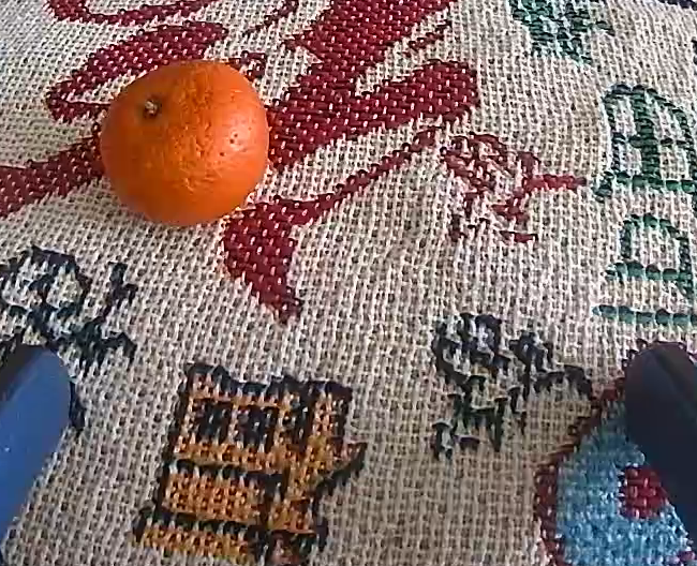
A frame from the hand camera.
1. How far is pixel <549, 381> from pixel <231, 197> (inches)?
2.7in
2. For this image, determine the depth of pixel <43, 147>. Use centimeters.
14.1cm
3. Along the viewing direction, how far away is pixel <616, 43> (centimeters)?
15.4cm
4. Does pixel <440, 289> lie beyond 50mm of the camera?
yes
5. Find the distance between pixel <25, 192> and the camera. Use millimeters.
135mm
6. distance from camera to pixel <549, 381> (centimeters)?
11.6cm
